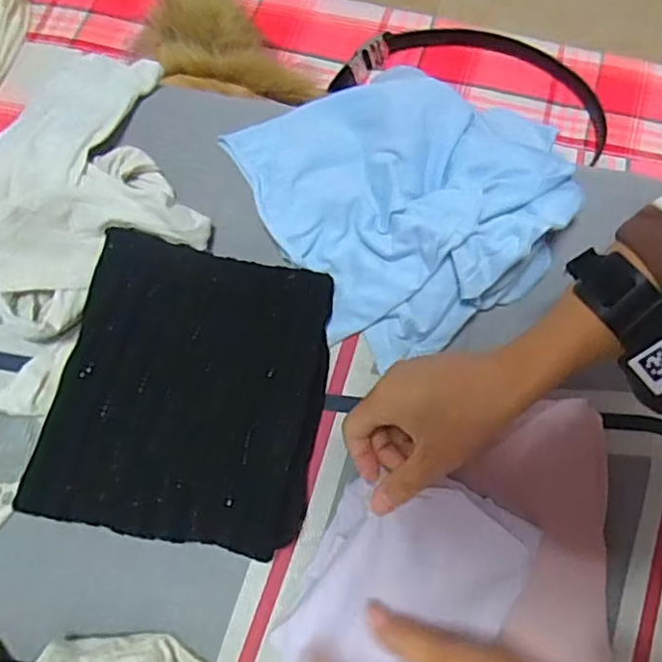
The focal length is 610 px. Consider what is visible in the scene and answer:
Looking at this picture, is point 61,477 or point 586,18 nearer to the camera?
point 61,477

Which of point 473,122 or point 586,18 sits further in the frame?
point 586,18

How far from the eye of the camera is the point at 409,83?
1.562 ft

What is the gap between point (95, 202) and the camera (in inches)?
17.97

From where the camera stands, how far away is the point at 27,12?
89.2cm

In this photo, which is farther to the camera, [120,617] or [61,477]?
[120,617]

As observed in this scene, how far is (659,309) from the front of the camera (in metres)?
0.329

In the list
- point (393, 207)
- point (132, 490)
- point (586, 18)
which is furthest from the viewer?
point (586, 18)

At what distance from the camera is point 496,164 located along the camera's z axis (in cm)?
44.4

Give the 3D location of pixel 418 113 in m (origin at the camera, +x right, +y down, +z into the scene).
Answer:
(0.070, -0.176, 0.467)

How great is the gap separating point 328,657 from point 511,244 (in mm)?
287

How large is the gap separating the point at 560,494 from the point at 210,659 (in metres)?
0.280

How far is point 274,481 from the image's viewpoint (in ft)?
1.378

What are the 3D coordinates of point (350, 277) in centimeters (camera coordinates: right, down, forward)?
(1.7, -4.3, 46.8)

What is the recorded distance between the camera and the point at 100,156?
18.63 inches

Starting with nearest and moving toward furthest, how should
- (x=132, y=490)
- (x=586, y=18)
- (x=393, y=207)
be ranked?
(x=132, y=490) < (x=393, y=207) < (x=586, y=18)

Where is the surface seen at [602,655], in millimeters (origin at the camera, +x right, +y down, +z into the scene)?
(195, 227, 439)

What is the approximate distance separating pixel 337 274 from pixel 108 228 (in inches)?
6.52

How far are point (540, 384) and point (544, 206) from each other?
0.159m

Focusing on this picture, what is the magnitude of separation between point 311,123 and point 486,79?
0.433m

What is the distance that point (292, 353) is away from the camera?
0.444 m

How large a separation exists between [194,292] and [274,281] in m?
0.055

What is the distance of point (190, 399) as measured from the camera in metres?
0.426
